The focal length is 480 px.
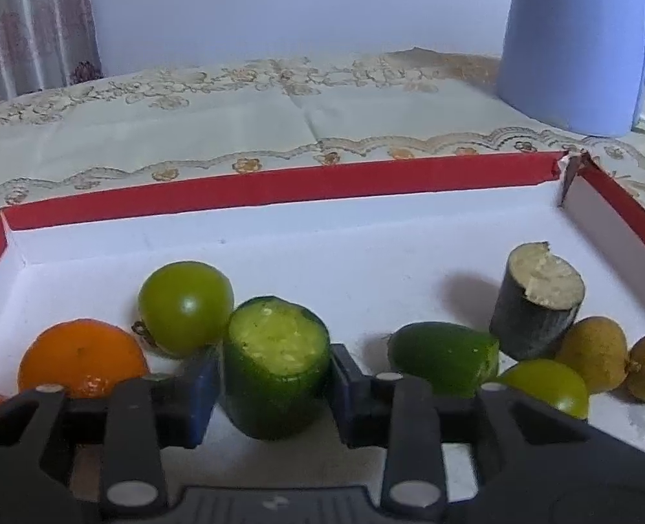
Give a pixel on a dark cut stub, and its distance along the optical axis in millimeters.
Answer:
(537, 301), 164 millimeters

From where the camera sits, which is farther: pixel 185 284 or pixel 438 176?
pixel 438 176

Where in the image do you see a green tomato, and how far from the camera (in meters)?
(186, 306), 0.160 meters

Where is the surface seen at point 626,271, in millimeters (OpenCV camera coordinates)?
(158, 7, 215)

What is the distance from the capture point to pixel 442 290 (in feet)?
0.694

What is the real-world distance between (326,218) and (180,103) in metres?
0.233

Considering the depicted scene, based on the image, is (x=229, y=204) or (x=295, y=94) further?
(x=295, y=94)

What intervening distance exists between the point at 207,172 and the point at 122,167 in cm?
6.4

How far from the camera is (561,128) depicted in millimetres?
388

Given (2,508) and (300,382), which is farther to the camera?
(300,382)

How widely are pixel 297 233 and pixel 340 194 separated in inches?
1.11

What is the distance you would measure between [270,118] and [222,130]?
0.136ft

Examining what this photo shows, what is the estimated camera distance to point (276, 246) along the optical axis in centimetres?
22.9

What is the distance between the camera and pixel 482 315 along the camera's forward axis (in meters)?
0.200

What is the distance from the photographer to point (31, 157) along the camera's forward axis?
0.316 meters

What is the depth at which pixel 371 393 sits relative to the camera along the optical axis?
0.356 ft

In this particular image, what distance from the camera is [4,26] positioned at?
796 mm

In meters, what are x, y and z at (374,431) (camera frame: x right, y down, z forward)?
(0.012, 0.038, 0.104)

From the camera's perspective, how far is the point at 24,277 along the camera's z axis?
20.7 centimetres
